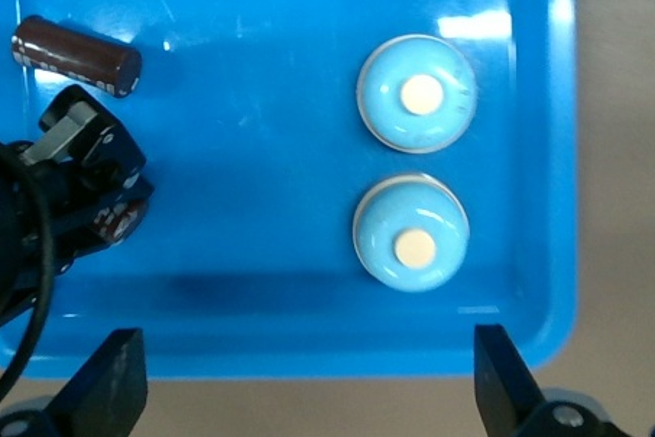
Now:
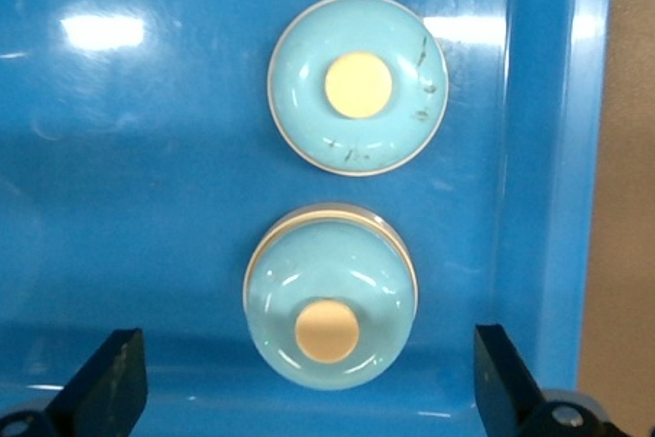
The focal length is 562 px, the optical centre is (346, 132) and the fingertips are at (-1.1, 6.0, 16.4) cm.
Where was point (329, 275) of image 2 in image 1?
[412, 215]
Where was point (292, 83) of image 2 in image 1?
[377, 97]
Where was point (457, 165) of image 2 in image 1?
[486, 140]
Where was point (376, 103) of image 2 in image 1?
[433, 105]
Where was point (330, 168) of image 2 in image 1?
[405, 149]
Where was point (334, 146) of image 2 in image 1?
[409, 135]
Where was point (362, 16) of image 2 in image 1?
[417, 51]
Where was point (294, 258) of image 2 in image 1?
[388, 207]
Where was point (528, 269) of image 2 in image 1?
[538, 206]
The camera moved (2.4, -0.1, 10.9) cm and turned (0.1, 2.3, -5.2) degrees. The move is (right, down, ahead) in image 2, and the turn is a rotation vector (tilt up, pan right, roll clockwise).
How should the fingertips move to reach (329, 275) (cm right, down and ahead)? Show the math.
Match in image 1: (412, 215)
Lens distortion: small
Without the rotation = (412, 215) rotated by (-0.1, -2.3, 5.2) degrees = (381, 220)
Disparity in y = 220 - 275 = -55 px
Pixels from centre = 220 - 132 = 88 px
Depth = (focal length * move down - pixels from centre * move ahead) / disparity = (562 * (-0.1) - 88 * 10.9) / (-55) = (-56.2 - 959.2) / (-55) = -1015.4 / (-55) = 18.5 cm
Right of the camera = (x - centre x) * depth / focal length = (329 - 346) * 18.5 / 562 = -0.6 cm
Down from the camera = (y - centre y) * depth / focal length = (275 - 132) * 18.5 / 562 = 4.7 cm
From the fingertips = (right, down, depth) - fingertips = (-0.6, 4.7, 18.5) - (-1.1, 6.0, 16.4) = (0.5, -1.3, 2.1) cm
Between the fingers? no
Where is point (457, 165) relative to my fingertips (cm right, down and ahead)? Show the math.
Match in image 1: (486, 140)
Lens distortion: small
Without the rotation = (486, 140) rotated by (-0.1, -2.3, 5.2) degrees = (461, 152)
Disparity in y = 152 - 165 = -13 px
Pixels from centre = 152 - 132 = 20 px
Depth = (focal length * move down - pixels from centre * move ahead) / disparity = (562 * (-0.1) - 20 * 10.9) / (-13) = (-56.2 - 218) / (-13) = -274.2 / (-13) = 21.1 cm
Right of the camera = (x - centre x) * depth / focal length = (457 - 346) * 21.1 / 562 = 4.2 cm
Down from the camera = (y - centre y) * depth / focal length = (165 - 132) * 21.1 / 562 = 1.2 cm
From the fingertips = (right, down, depth) - fingertips = (4.2, 1.2, 21.1) - (-1.1, 6.0, 16.4) = (5.3, -4.8, 4.7) cm
Between the fingers? no
